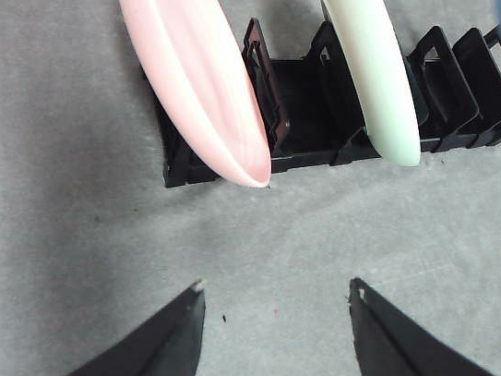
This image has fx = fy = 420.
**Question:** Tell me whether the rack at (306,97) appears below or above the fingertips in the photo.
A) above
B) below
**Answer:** A

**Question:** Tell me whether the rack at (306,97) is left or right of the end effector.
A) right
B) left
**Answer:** A

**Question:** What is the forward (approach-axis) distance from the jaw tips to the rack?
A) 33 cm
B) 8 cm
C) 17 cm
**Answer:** A

